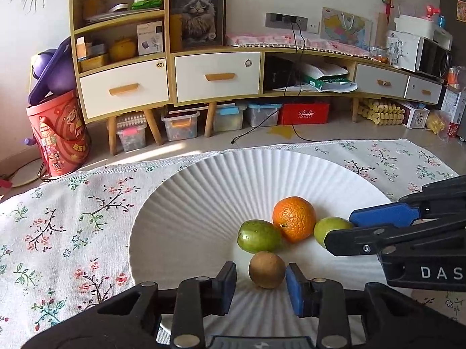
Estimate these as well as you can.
Q1. If this image were projected onto a see-through screen, is the floral cloth near (64,235) on the right or left for viewers behind the screen?
A1. right

Q2. If you counted objects on each side of the photo's vertical midline, which side's count, left or right, would leave out the floral cloth near (64,235)?
A2. right

